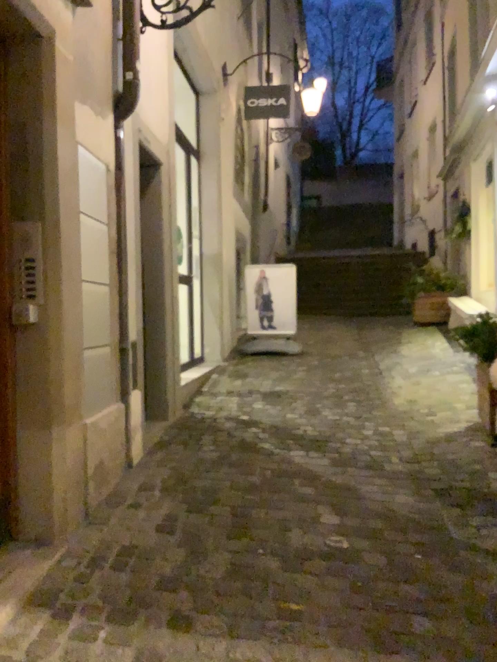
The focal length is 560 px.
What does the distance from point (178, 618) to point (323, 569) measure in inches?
24.3

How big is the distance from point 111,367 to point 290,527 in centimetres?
123

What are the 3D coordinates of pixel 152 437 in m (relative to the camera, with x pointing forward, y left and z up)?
(3.71, 0.63, -0.76)

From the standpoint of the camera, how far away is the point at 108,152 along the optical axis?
2.95m

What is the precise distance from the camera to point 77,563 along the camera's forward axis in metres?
2.19

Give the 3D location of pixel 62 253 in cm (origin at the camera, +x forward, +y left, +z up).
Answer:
(236, 79, 30)

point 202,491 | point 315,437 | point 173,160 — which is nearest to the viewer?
point 202,491

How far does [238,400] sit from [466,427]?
70.7 inches

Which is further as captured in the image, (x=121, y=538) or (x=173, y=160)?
(x=173, y=160)

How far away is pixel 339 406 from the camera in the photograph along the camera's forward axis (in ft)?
14.9

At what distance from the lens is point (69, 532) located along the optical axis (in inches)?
93.8

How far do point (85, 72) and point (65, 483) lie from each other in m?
1.92

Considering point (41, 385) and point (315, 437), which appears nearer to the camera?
point (41, 385)

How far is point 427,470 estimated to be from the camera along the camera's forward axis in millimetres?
3184

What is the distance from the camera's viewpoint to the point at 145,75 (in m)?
3.42

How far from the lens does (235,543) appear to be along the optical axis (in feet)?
7.73

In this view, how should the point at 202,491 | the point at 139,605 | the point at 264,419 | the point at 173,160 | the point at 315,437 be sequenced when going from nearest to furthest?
the point at 139,605
the point at 202,491
the point at 315,437
the point at 264,419
the point at 173,160

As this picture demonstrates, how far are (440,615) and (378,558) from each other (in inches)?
14.6

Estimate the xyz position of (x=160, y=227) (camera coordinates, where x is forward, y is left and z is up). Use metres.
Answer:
(4.23, 0.66, 0.73)

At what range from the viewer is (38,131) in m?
2.30

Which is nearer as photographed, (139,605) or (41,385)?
(139,605)

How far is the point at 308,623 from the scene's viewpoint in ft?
6.12

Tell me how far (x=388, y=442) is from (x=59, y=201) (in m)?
2.54
